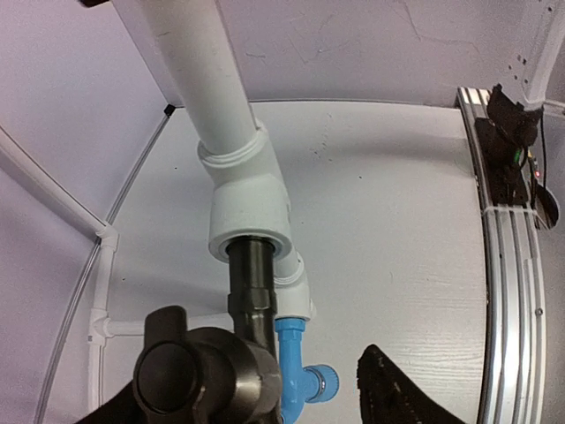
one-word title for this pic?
Plumbing
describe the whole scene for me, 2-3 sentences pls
White plastic pipework runs down the middle of a pale enclosure, with a dark grey fitting and a bright blue bent piece attached below it. A silvery slotted metal rail stands on the right with a dark device and some wiring near its top. Thinner white tubing forms a frame along the left side.
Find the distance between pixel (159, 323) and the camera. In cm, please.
~6.1 cm
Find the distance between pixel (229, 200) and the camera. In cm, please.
~12.5 cm
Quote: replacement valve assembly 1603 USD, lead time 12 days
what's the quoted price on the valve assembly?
1603 USD
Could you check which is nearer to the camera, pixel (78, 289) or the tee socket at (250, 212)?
the tee socket at (250, 212)
